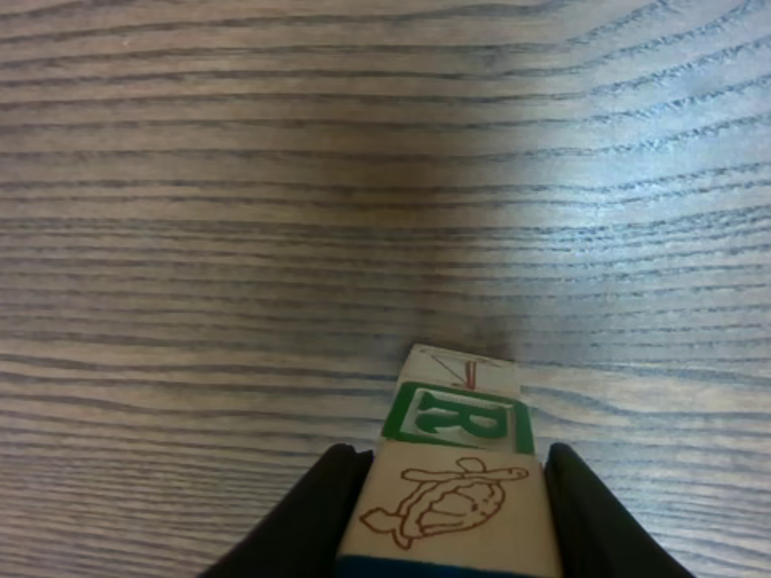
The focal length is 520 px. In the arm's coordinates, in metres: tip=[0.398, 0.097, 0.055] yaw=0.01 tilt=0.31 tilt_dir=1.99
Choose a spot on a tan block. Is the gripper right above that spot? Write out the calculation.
Tan block: pixel (452, 511)
Spot straight below the gripper: (431, 474)
Gap right in the image ~ 0.006 m
Gap up in the image ~ 0.005 m (as if seen from straight overhead; perspective puts the point's pixel below the landing spot)
Image right, in the arm's axes = (cos(yaw), sin(yaw)) = (cos(0.01), sin(0.01)) = (1.000, 0.010)
Image up, in the arm's axes = (-sin(yaw), cos(yaw)) = (-0.010, 1.000)
Move = gap right * image right + gap up * image up = 0.006 * (1.000, 0.010) + 0.005 * (-0.010, 1.000) = (0.006, 0.005) m
Target = tip + move = (0.398, 0.097) + (0.006, 0.005) = (0.404, 0.102) m
Length of the move = sqrt(0.006**2 + 0.005**2) = 0.008 m
Lined up (within 0.02 m)? 0.008 < 0.02, so yes
